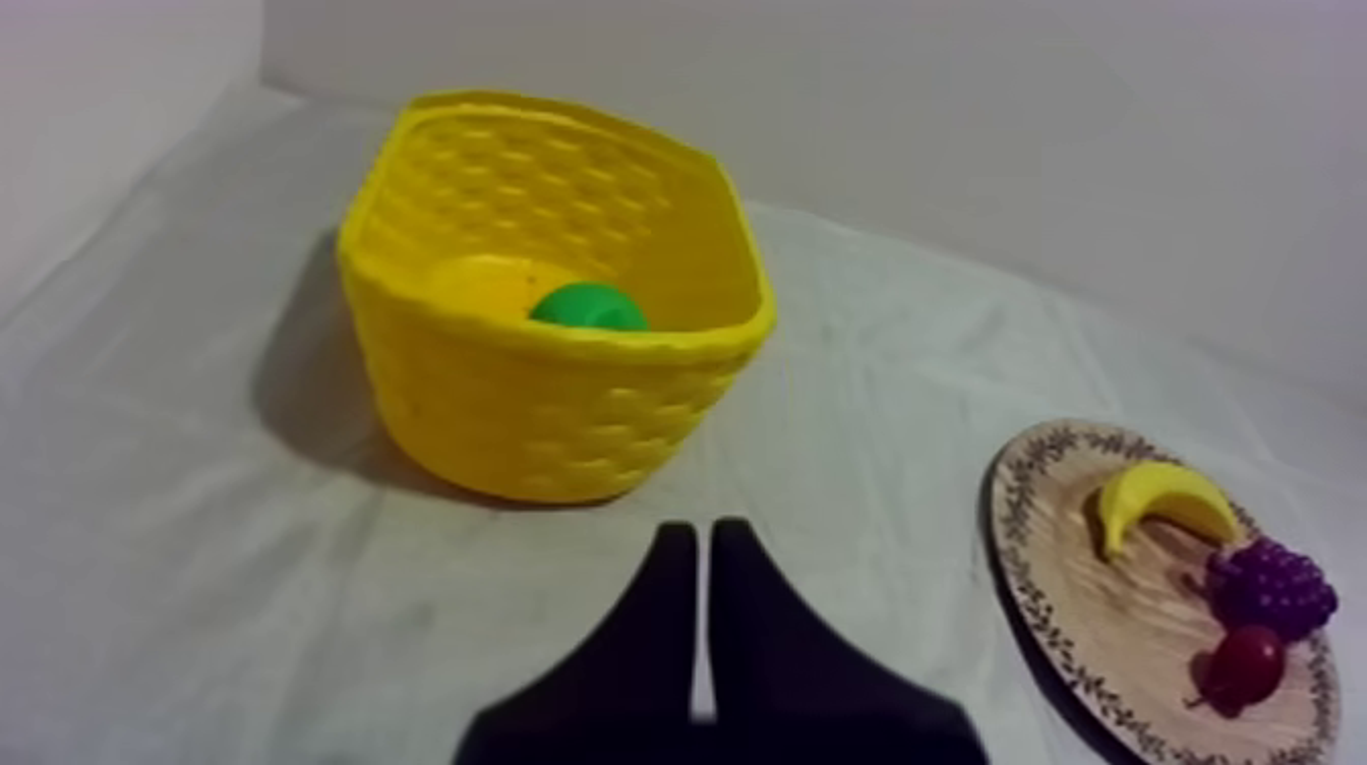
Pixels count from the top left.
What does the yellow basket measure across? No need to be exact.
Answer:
18 cm
